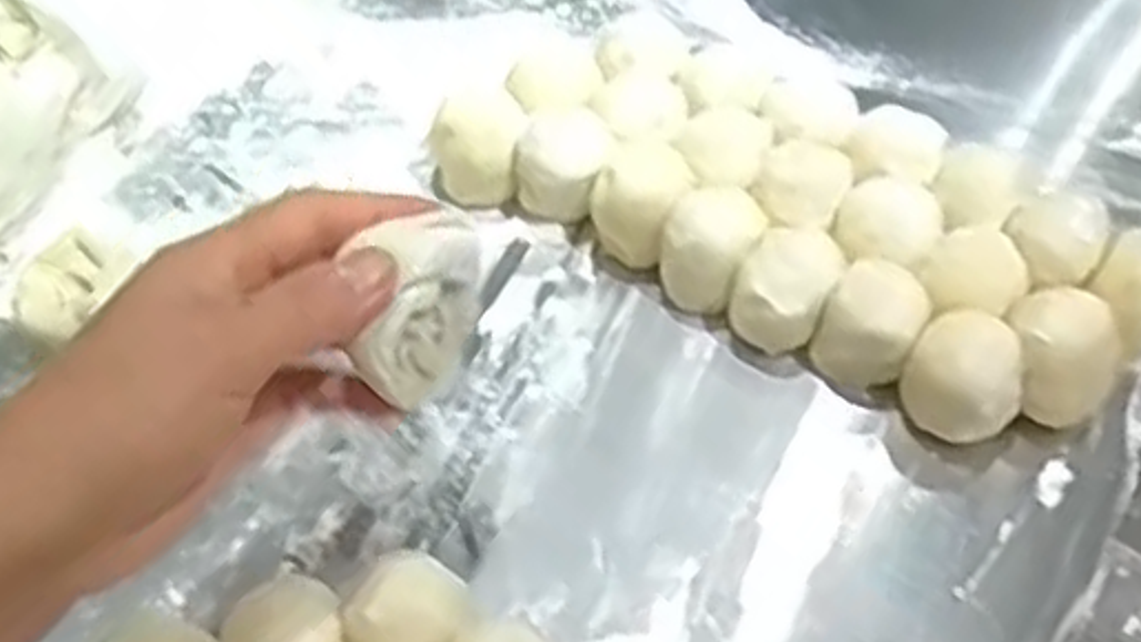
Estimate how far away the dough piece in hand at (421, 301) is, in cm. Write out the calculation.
Opposite edges: (412, 214), (411, 411)
Physical size ≈ 6.0 cm
Size in pixels = √((412 − 411)² + (411 − 214)²) = 197 px
Focal length ≈ 1350 px
Depth = focal length × physical size ÷ size in pixels = 1350 × 6.0 ÷ 197 = 41.1 cm
